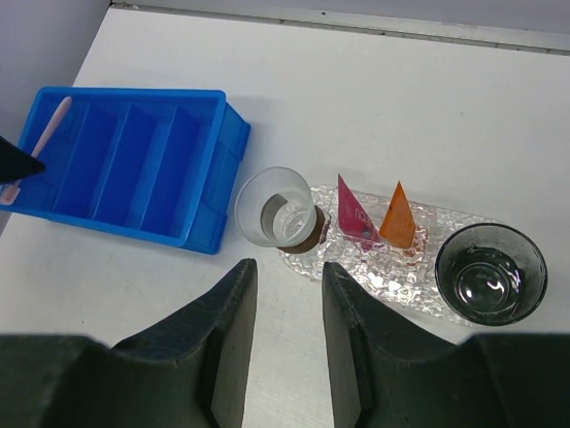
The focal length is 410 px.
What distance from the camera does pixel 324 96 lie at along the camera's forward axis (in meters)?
0.547

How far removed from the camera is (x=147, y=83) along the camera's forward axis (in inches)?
26.64

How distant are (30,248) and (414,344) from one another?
0.749 meters

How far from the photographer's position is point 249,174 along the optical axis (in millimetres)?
556

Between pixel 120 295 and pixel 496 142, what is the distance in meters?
0.530

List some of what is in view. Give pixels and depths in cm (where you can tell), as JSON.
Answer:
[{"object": "blue bin", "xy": [124, 97], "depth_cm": 56.6}, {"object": "pink tube", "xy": [53, 125], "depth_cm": 61.7}, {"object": "clear bumpy tray", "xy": [375, 272]}, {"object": "clear cup", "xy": [277, 209]}, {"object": "dark glass cup", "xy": [491, 272]}, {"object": "orange tube", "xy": [399, 217], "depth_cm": 33.4}]

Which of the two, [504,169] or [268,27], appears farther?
[268,27]

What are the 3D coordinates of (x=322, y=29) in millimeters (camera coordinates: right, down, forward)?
(54, -265, 582)

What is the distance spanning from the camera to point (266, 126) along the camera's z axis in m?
0.567

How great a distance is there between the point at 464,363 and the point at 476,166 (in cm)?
46.6

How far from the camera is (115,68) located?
0.715 m

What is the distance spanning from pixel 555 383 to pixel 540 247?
446 mm

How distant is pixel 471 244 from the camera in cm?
35.8

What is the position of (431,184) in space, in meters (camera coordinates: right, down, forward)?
(0.169, -0.034, 0.463)

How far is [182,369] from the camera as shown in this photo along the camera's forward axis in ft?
0.170

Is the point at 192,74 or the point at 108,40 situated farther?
the point at 108,40

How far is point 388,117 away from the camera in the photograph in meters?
0.505

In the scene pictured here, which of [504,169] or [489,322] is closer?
[489,322]
